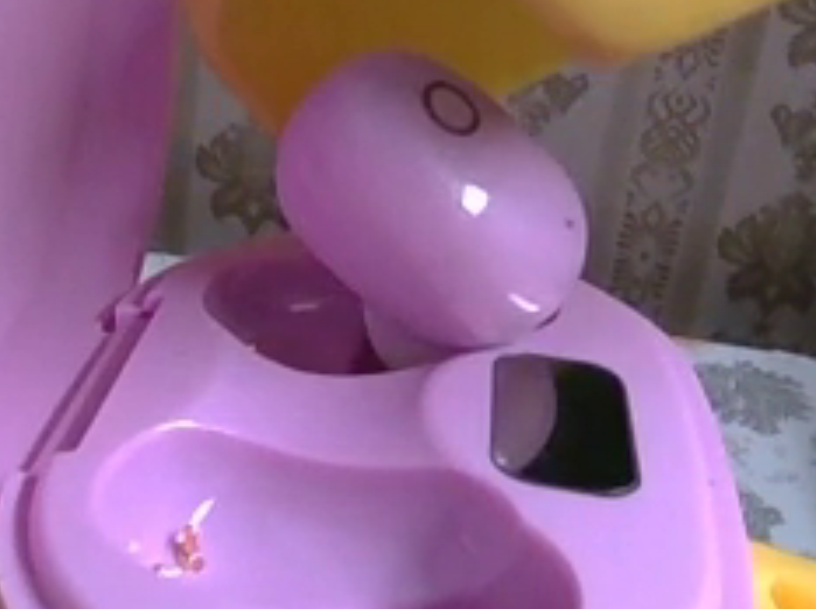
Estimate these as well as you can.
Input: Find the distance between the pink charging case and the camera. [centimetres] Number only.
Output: 7.4
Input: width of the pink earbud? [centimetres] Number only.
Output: 1.6
